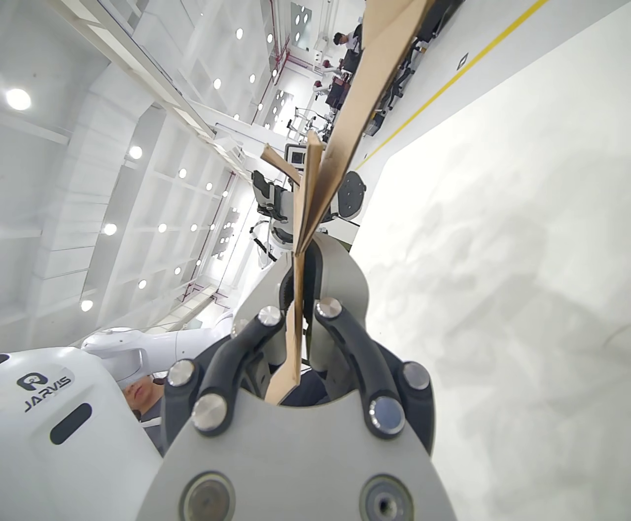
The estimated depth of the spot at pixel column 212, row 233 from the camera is 699 centimeters.
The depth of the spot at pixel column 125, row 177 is 451 centimeters.
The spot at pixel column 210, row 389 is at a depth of 6 centimeters.
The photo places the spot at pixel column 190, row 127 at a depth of 496 centimeters.
